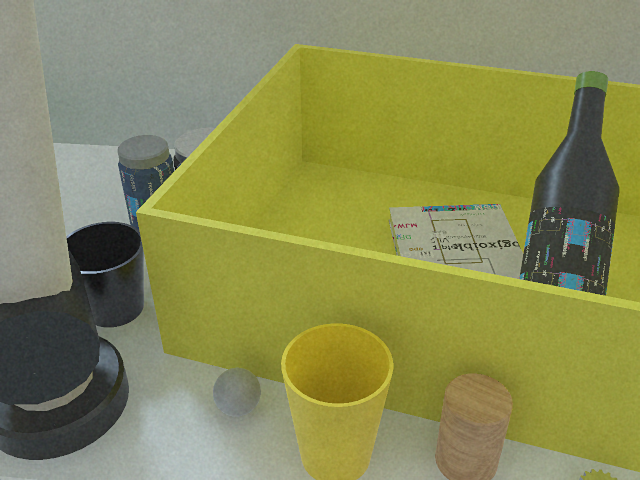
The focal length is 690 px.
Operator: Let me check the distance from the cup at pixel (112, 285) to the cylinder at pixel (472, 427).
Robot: About 36.5 cm.
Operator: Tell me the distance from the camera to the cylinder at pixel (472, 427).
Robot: About 51.9 cm.
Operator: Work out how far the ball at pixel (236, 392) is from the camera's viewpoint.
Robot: About 59.6 cm.
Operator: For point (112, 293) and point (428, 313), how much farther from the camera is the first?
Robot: About 13.4 cm.
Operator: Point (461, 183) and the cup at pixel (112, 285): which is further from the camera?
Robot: Point (461, 183).
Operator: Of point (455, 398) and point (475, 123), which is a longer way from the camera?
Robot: Point (475, 123).
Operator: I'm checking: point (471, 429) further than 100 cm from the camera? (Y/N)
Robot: N.
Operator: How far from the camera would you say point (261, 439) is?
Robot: About 60.2 cm.
